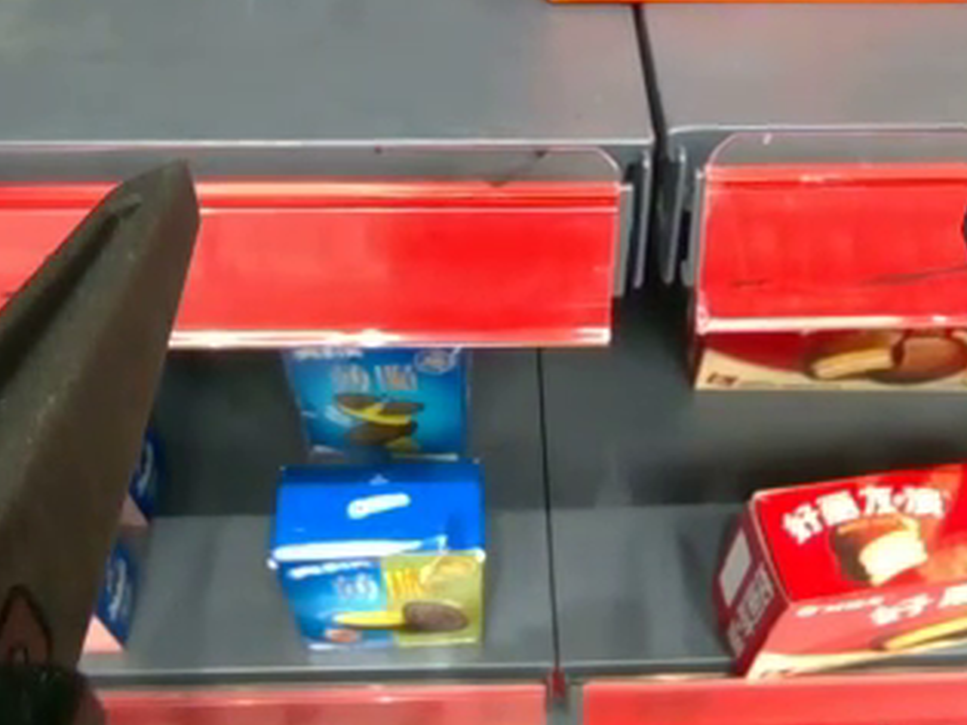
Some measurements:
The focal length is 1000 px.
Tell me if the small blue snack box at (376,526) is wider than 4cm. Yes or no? yes
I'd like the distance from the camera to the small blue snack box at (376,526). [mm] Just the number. 461
